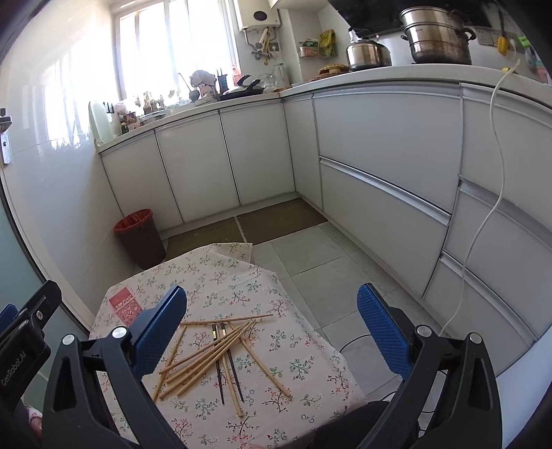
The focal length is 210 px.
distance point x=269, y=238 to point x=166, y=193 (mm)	709
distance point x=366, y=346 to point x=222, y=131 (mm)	1286
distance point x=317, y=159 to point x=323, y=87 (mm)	388
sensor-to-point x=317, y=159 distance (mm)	1042
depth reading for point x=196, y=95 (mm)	1459
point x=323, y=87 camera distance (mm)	727
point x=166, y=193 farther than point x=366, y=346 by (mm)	652
